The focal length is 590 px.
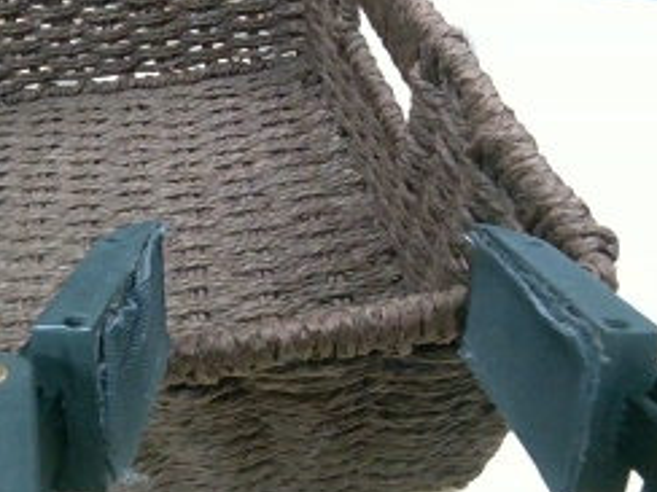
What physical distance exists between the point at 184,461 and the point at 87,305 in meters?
0.105

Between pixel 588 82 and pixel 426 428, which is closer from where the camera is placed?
pixel 426 428

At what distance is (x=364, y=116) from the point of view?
10.61 inches

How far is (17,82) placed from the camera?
1.020 ft

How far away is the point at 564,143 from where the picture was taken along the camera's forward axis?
316 mm

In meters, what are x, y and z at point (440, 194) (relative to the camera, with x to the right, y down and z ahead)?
(0.037, -0.018, 0.205)

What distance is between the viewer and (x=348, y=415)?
0.160m

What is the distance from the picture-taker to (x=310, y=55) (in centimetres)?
32.7

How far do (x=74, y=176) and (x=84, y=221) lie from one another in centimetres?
3.3

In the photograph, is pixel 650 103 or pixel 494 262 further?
pixel 650 103

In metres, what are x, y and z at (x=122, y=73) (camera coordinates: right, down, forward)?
(-0.118, -0.099, 0.321)

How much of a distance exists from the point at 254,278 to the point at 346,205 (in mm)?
57

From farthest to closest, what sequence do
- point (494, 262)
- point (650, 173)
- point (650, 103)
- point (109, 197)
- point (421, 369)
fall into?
point (650, 103), point (650, 173), point (109, 197), point (421, 369), point (494, 262)

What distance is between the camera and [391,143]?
242 mm

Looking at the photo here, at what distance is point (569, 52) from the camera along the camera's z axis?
367 mm

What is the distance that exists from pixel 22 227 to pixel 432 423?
8.08 inches

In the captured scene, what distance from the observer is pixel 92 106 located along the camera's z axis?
31.4 centimetres
